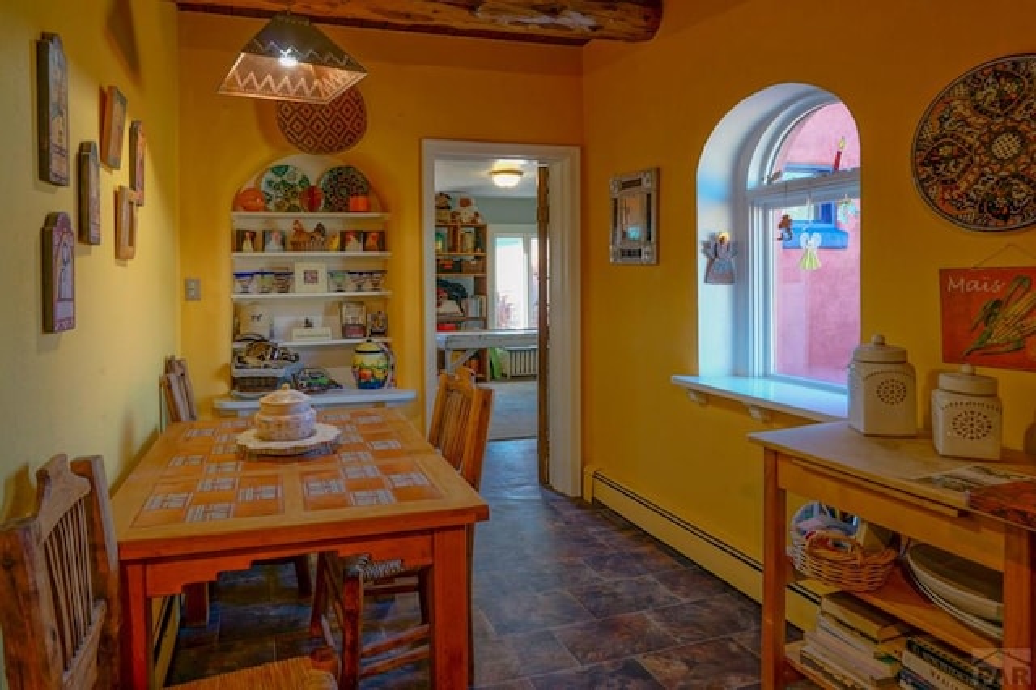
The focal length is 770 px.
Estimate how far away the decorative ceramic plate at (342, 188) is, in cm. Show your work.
Edges: (319, 187), (371, 187)
Actual size ≈ 26.9 cm
Size in the image = 371 - 319 = 52 px
Distance from the camera = focal length × actual size / size in the image = 770 × 26.9 / 52 = 398.3 cm
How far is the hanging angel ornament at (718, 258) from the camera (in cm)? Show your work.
Edges: (720, 232), (720, 285)
Actual size ≈ 22.4 cm
Size in the image = 285 - 232 = 53 px
Distance from the camera = focal length × actual size / size in the image = 770 × 22.4 / 53 = 325.4 cm
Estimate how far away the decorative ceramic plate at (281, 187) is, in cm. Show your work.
Edges: (258, 184), (311, 184)
Actual size ≈ 27.1 cm
Size in the image = 311 - 258 = 53 px
Distance from the camera = focal length × actual size / size in the image = 770 × 27.1 / 53 = 393.7 cm
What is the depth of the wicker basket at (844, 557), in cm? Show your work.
Edges: (793, 545), (891, 573)
Actual size ≈ 25.4 cm
Size in the image = √((891 - 793)² + (573 - 545)²) = 102 px
Distance from the camera = focal length × actual size / size in the image = 770 × 25.4 / 102 = 191.7 cm
